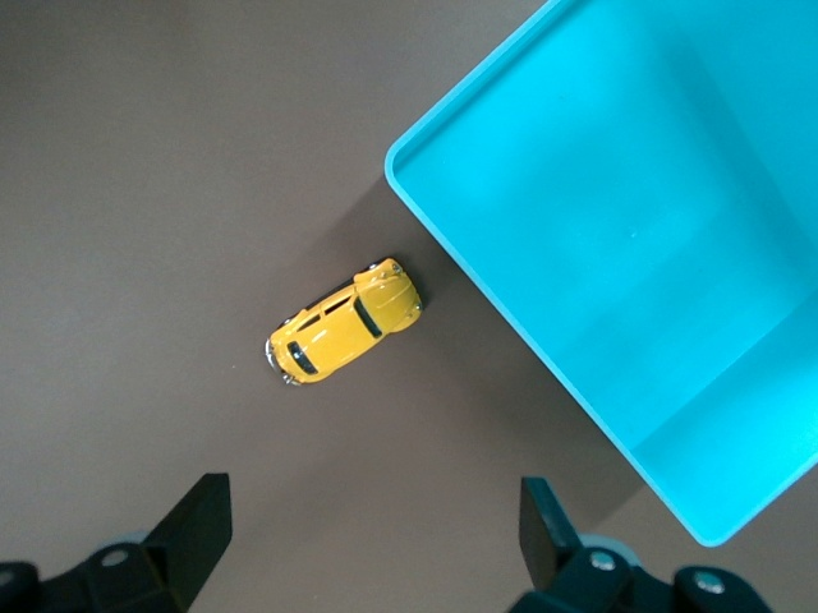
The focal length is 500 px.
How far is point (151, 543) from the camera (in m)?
0.114
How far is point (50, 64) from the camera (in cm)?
28.9
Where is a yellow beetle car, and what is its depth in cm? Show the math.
Location: (376, 305)
Endpoints: (324, 296), (361, 354)
Apparent span = sqrt((361 - 324)**2 + (354 - 296)**2) = 69 px
Actual span ~ 4.7 cm
Distance = focal length * actual span / apparent span = 500 * 4.7 / 69 = 34.1 cm
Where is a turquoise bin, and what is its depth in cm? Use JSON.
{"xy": [615, 175], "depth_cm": 35.2}
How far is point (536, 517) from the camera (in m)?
0.128
